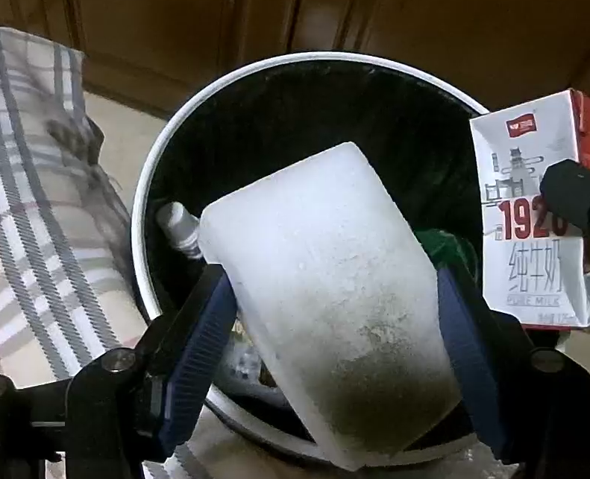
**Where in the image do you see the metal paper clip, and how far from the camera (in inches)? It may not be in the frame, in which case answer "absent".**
absent

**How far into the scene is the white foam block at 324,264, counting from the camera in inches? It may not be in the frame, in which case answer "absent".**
4.3

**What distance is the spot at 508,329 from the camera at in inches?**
3.5

